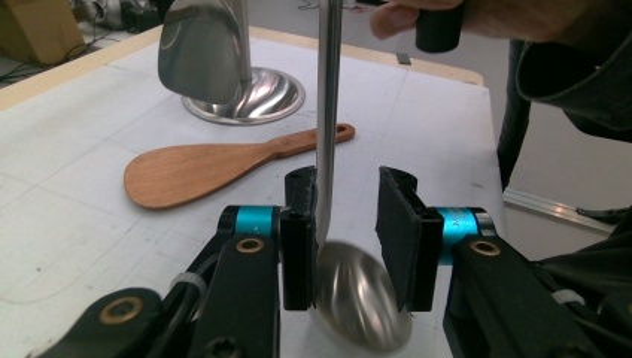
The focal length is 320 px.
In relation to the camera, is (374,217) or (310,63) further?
(310,63)

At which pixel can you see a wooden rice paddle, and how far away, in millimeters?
(201, 169), 285 millimeters

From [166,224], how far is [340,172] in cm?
15.6

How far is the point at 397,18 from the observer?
0.168 meters

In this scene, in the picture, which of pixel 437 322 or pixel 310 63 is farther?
pixel 310 63

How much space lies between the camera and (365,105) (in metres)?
0.408

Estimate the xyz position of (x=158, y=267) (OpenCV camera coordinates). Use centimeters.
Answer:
(-10.7, 6.0, 21.9)

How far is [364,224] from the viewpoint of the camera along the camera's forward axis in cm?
26.1

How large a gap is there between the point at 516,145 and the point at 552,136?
61.08 inches

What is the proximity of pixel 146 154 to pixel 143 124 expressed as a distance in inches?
2.69

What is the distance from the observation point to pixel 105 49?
482 mm

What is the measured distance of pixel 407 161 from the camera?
0.328 metres

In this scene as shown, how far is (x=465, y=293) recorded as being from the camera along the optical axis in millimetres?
67

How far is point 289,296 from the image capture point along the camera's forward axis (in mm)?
82

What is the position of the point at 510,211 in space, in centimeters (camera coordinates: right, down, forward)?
(73.6, 12.3, 121.9)

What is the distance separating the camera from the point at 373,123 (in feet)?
1.244

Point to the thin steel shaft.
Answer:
(325, 112)

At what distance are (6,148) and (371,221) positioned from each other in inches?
13.28
